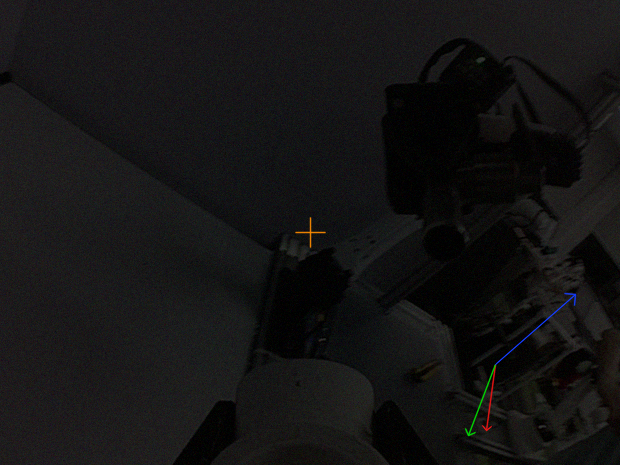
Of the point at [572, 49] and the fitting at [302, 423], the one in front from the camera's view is the fitting at [302, 423].
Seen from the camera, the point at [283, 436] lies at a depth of 6.7 cm.
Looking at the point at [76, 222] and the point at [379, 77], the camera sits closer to the point at [76, 222].
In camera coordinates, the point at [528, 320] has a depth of 164.2 cm.
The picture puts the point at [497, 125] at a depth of 23.4 cm.
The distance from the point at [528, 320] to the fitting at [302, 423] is 196.9 cm.
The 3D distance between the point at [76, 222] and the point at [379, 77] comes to 55.9 cm.
